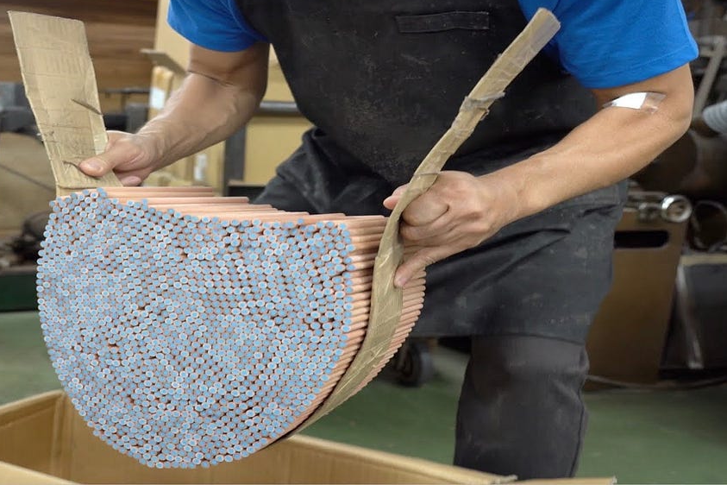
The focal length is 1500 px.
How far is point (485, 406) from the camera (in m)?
1.806
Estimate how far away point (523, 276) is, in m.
1.832
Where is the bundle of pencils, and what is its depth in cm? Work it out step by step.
Location: (204, 317)
Opposite edges: (42, 319), (419, 311)
Apparent size = √((419 - 42)² + (319 - 311)²) = 377 px
Physical size ≈ 39.0 cm
Depth = focal length × physical size / apparent size = 1500 × 39.0 / 377 = 155.2 cm
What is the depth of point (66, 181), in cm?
166.8
